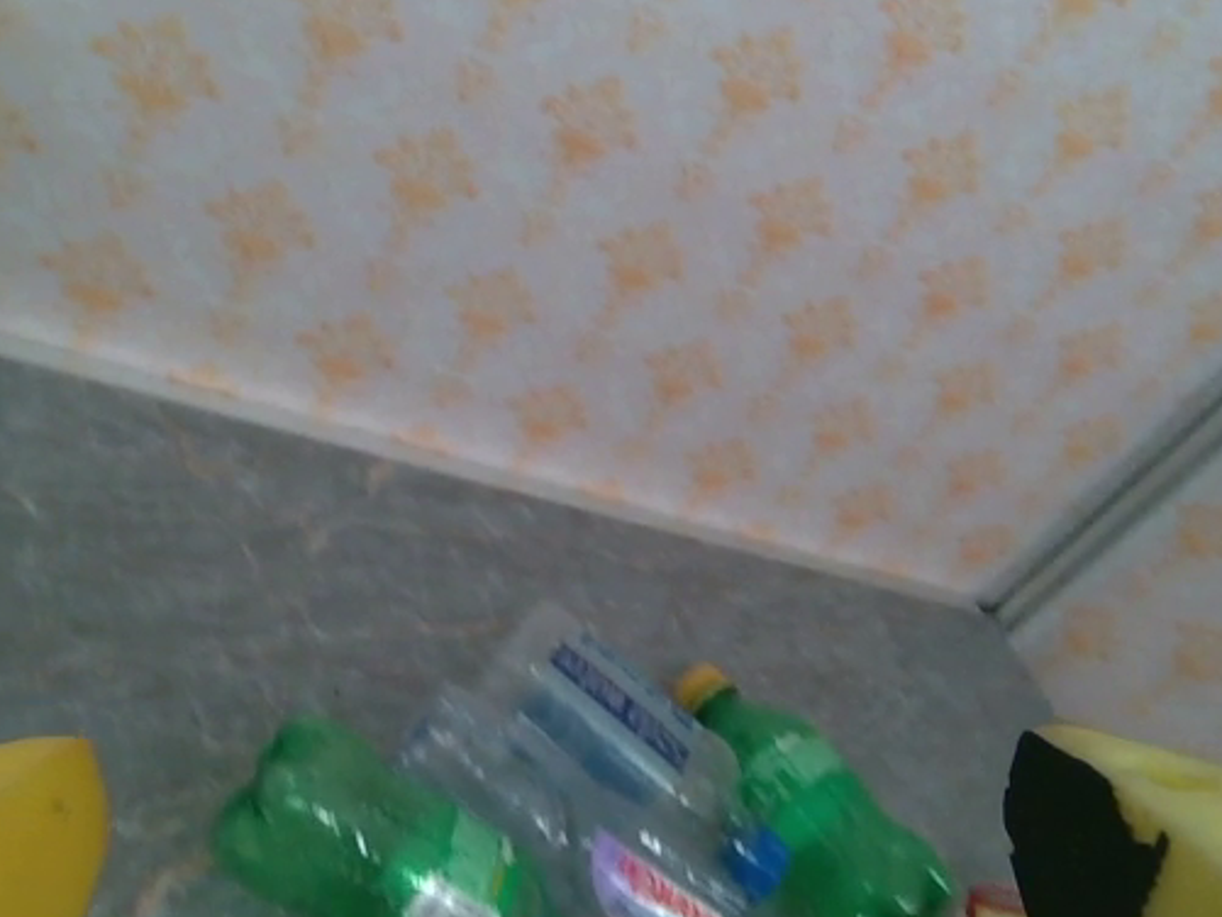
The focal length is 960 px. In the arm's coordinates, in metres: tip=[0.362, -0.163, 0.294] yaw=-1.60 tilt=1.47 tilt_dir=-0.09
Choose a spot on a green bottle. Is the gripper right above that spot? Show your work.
Green bottle: at (864, 876)
Going straight down, the gripper lands: below the image
Offset right in the image ~ 0.277 m
Offset up in the image ~ 0.192 m
Image right, in the arm's axes = (cos(yaw), sin(yaw)) = (cos(-1.60), sin(-1.60)) = (-0.029, -1.000)
Image up, in the arm's axes = (-sin(yaw), cos(yaw)) = (1.000, -0.029)
Move = offset right * image right + offset up * image up = 0.277 * (-0.029, -1.000) + 0.192 * (1.000, -0.029) = (0.184, -0.283) m
Goal = tip + move = (0.362, -0.163) + (0.184, -0.283) = (0.546, -0.446) m
Distance to move = sqrt(0.184**2 + (-0.283)**2) = 0.338 m
Lined up (within 0.02 m)? 0.338 >= 0.02, so no
